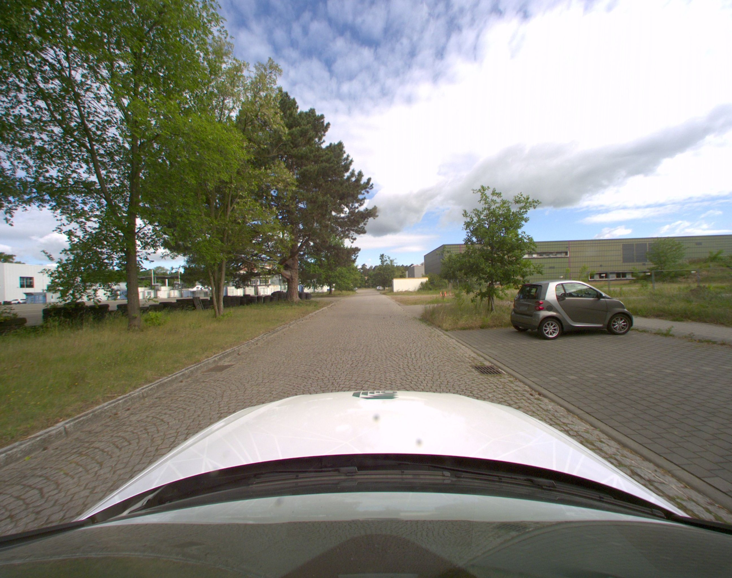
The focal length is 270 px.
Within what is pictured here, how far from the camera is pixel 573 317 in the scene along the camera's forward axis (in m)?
7.32

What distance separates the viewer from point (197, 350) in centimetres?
649

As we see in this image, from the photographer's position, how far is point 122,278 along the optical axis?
9360 millimetres

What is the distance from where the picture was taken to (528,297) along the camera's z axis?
309 inches

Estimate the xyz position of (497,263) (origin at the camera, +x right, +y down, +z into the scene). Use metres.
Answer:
(5.45, -1.01, 11.83)

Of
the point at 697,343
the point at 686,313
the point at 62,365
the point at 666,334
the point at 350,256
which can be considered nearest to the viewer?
the point at 62,365

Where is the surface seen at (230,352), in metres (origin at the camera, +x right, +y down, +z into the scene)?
(-3.55, 1.62, 6.94)

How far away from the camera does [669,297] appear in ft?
38.3

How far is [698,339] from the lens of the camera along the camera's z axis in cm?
614

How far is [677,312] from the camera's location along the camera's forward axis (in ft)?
29.1

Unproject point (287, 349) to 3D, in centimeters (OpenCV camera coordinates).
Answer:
(-222, 162, 726)

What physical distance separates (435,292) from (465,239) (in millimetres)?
31244

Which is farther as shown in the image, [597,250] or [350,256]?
[597,250]

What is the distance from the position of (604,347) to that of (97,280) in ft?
48.6

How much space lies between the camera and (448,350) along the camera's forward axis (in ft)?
22.1

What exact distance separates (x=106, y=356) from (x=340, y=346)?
16.2 ft

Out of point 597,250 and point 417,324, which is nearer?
point 417,324

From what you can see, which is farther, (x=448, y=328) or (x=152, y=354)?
(x=448, y=328)

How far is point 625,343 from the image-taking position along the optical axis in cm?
638

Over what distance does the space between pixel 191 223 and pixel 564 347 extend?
38.7ft

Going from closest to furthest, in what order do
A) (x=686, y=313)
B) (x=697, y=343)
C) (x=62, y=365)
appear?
(x=62, y=365) → (x=697, y=343) → (x=686, y=313)

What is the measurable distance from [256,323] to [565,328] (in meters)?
10.4

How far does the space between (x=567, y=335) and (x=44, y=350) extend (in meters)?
12.6
